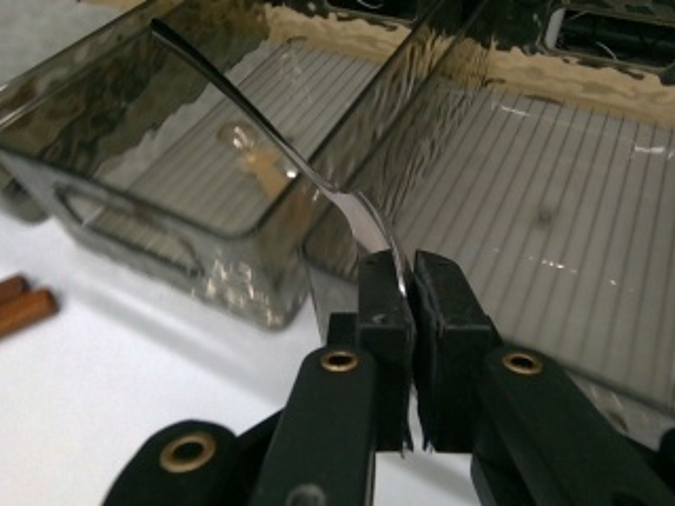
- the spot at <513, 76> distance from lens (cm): 33.1
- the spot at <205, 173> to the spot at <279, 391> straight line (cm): 16.0
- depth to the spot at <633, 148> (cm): 28.4
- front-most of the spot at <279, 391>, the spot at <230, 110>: spot at <279, 391>
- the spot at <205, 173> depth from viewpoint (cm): 30.4
